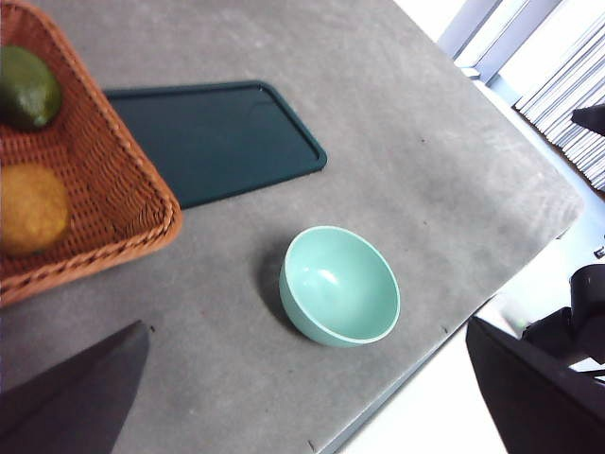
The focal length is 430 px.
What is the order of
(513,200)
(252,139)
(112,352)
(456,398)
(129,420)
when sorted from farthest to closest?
(513,200) → (252,139) → (456,398) → (129,420) → (112,352)

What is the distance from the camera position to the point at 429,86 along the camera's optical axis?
0.882 metres

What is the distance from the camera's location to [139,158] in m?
0.355

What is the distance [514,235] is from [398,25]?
590 mm

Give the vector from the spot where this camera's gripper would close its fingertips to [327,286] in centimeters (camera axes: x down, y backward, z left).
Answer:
(3.1, -32.3, -1.8)

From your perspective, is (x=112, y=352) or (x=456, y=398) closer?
(x=112, y=352)

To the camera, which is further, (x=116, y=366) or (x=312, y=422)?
(x=312, y=422)

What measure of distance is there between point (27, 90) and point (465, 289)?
1.697 ft

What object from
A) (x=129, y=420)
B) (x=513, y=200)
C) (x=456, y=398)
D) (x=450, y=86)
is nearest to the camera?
(x=129, y=420)

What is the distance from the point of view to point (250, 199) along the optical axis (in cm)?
47.6

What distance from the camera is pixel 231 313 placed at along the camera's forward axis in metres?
0.386

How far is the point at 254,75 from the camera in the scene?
62.2 cm

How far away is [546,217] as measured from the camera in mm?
786

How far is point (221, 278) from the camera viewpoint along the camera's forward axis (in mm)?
402

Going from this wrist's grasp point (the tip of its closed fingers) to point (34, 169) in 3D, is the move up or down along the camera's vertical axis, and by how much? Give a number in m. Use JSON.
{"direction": "up", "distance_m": 0.072}

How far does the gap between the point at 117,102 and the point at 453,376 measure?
0.466 meters

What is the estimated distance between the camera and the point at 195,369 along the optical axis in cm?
34.3

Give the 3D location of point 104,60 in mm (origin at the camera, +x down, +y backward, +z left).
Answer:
(-193, -498, 237)

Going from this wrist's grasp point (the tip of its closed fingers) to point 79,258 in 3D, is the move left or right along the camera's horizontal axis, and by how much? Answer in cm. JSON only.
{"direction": "left", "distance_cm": 15.4}

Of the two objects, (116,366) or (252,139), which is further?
(252,139)

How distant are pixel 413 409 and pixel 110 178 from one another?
352 millimetres

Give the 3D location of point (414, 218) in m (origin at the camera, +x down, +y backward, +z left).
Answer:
(-0.013, -0.599, -0.146)

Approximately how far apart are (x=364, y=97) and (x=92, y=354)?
69.3 centimetres

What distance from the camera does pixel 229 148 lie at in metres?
0.502

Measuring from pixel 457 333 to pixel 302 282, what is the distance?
0.674ft

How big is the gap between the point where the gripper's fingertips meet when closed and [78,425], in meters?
0.060

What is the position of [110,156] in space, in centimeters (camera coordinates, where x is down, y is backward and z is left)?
(-6.0, -36.7, 17.0)
